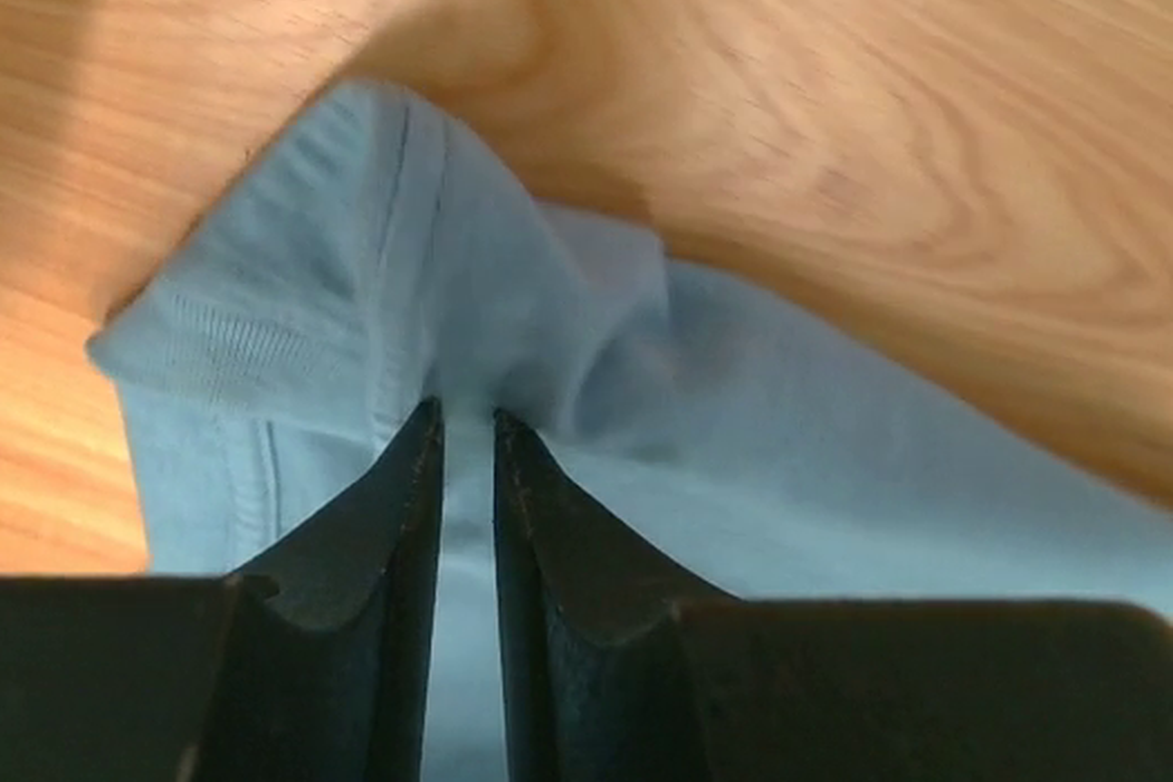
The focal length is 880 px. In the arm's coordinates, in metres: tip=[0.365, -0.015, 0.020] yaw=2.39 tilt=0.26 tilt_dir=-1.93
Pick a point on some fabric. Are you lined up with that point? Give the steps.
Fabric: at (380, 269)
Spot straight below the gripper: (471, 402)
Gap right in the image ≈ -0.014 m
Gap up in the image ≈ 0.031 m
Image right, in the arm's axes = (cos(yaw), sin(yaw)) = (cos(2.39), sin(2.39)) = (-0.731, 0.683)
Image up, in the arm's axes = (-sin(yaw), cos(yaw)) = (-0.683, -0.731)
Move = gap right × image right + gap up × image up = -0.014 × (-0.731, 0.683) + 0.031 × (-0.683, -0.731) = (-0.011, -0.032) m
Goal = tip + move = (0.365, -0.015) + (-0.011, -0.032) = (0.354, -0.047) m
Distance to move = √((-0.011)² + (-0.032)²) = 0.034 m
Lined up (within 0.02 m)? 0.034 ≥ 0.02, so no
